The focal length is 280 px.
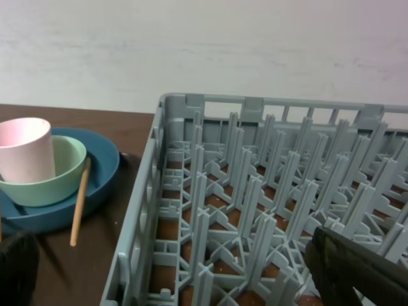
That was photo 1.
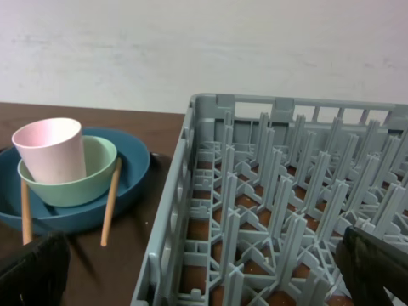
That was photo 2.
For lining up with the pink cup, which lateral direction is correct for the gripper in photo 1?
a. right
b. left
b. left
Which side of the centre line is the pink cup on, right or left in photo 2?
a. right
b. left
b. left
